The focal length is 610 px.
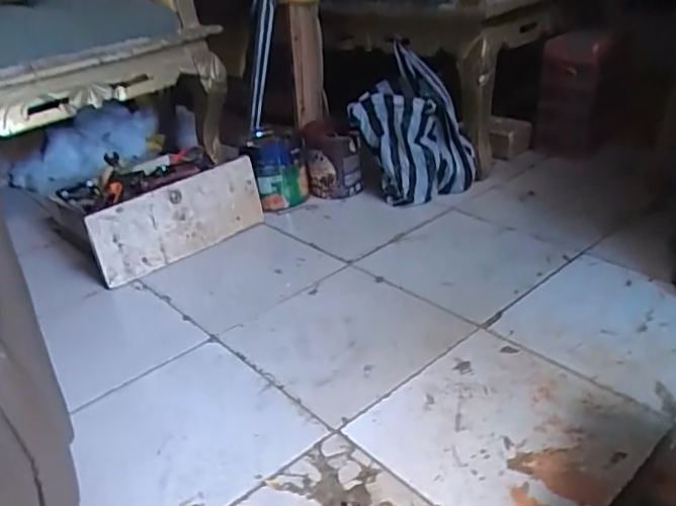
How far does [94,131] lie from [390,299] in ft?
3.25

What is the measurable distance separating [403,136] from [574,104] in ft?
1.42

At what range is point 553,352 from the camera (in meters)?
0.87

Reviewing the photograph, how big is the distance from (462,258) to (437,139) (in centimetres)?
35.9

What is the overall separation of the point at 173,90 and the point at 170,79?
0.07 meters

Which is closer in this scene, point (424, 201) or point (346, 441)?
point (346, 441)

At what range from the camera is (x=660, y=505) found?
663 mm

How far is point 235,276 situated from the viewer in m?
1.14

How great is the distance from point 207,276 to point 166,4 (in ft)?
1.71

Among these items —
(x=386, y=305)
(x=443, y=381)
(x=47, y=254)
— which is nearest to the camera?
(x=443, y=381)

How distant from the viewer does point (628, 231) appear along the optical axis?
112.4cm

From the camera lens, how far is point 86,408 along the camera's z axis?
0.84 m

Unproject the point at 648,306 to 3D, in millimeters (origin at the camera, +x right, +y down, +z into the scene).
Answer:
(474, 81, 935)

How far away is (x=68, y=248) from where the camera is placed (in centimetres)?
127.1

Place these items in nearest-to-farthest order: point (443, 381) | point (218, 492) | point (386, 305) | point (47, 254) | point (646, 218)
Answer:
1. point (218, 492)
2. point (443, 381)
3. point (386, 305)
4. point (646, 218)
5. point (47, 254)

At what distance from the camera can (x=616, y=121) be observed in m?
1.38

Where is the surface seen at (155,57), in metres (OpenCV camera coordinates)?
(-0.388, -0.416, 1.300)

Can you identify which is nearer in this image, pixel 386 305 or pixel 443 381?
pixel 443 381

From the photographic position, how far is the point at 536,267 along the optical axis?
1066 millimetres

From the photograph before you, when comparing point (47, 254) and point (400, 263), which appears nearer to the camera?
point (400, 263)

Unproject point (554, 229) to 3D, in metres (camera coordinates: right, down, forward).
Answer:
(0.413, -0.045, 1.170)

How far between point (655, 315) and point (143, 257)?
87.8 centimetres

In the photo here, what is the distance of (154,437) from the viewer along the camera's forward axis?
2.610 feet
